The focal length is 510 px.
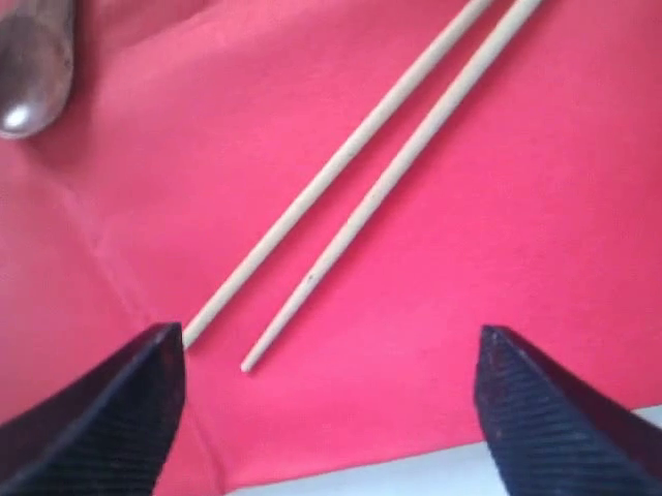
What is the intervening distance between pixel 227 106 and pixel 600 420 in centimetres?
17.6

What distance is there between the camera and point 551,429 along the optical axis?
0.085 metres

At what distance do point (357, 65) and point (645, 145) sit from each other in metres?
0.111

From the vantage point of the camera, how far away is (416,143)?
20.1 cm

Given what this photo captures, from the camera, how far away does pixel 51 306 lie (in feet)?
0.826

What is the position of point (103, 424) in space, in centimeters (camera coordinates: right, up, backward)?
(-3.5, -3.1, -8.1)

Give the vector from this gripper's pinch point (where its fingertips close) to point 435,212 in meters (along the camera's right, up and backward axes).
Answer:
(0.043, 0.037, -0.091)

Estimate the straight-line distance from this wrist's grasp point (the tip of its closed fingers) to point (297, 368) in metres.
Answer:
0.133

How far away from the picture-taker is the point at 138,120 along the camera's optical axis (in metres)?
0.220

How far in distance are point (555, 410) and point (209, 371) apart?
201 mm

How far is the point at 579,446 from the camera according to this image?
0.249ft

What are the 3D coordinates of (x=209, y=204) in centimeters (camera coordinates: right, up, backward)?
(-5.3, 0.9, -22.7)

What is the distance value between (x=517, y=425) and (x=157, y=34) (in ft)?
0.622

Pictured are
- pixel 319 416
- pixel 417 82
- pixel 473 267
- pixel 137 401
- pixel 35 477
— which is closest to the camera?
pixel 35 477

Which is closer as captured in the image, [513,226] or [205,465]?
[513,226]

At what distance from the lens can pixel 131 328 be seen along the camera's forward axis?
0.830 feet

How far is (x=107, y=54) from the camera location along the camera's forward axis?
0.212 m

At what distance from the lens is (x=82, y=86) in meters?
0.218

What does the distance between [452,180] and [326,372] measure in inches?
4.30

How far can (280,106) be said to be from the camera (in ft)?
0.683

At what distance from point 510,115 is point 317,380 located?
148mm

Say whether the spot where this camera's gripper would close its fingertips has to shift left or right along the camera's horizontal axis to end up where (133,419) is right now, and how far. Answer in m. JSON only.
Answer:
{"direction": "left", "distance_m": 0.037}

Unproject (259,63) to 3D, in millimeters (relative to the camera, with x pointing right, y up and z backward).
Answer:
(-28, 64, -204)

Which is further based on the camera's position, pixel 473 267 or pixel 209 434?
pixel 209 434

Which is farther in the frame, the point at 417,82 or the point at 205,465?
the point at 205,465

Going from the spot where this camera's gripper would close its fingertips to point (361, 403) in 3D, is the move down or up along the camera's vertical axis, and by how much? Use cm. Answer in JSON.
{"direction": "down", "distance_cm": 5.4}

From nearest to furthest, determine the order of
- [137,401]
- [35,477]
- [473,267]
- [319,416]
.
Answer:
[35,477], [137,401], [473,267], [319,416]
